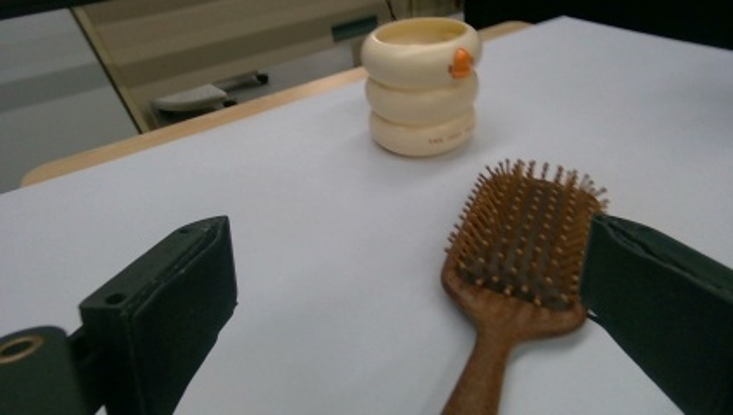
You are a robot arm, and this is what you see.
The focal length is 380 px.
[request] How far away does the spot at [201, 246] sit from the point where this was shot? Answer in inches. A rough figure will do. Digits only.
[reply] 3
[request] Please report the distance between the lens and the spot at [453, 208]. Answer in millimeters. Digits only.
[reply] 290
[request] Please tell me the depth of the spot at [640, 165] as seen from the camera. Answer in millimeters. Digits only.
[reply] 307
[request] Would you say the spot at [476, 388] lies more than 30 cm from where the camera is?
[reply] No
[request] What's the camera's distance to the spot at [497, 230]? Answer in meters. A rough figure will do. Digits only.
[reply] 0.23
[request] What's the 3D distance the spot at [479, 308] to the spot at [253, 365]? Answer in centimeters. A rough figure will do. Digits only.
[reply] 13
